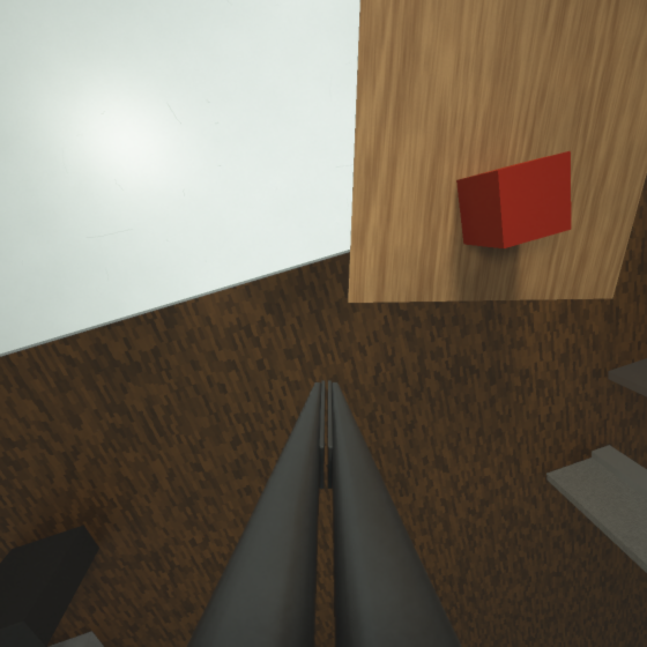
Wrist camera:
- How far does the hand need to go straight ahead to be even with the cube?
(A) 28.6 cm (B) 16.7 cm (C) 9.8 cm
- C
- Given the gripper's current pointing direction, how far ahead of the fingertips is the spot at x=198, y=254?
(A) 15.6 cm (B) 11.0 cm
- B
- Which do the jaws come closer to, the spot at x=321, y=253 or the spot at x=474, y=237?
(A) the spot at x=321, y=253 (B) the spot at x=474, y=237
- A
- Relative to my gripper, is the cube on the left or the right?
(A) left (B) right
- B
